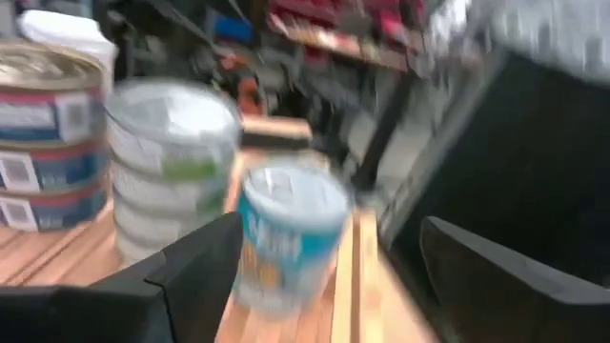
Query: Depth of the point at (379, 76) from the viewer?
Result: Depth: 3.77m.
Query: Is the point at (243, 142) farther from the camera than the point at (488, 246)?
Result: yes
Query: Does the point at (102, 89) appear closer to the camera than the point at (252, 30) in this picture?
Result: yes
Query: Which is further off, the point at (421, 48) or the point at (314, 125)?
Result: Farther: the point at (421, 48)
